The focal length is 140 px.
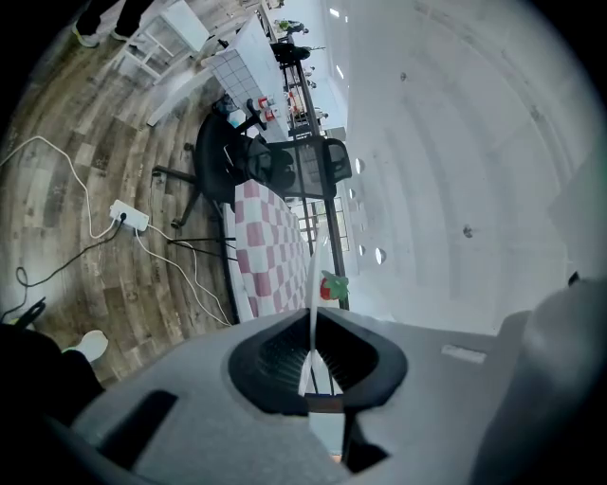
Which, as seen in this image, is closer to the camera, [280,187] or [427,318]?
[280,187]

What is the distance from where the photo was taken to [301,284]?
3.082 feet

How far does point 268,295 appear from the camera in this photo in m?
0.513

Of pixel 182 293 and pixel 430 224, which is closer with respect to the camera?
pixel 182 293

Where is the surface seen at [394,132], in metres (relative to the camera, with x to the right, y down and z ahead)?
(2.711, -3.394, 3.381)

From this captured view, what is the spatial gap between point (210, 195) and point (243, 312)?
1152mm

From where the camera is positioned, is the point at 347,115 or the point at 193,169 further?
the point at 347,115

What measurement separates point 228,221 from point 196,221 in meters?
0.302

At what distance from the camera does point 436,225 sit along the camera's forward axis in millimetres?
3041

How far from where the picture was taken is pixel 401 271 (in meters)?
4.015

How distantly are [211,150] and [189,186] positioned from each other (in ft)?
1.865

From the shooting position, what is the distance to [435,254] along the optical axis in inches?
123.16

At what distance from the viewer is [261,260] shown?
1.677 feet

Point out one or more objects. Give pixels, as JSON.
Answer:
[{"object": "fruit", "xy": [333, 285]}, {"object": "plate", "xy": [312, 285]}]

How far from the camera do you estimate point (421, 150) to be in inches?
110.89

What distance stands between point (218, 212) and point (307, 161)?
886 mm

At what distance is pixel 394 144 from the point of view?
11.992ft

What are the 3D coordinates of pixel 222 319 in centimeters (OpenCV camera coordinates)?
(-75.1, 70.3, 108.4)
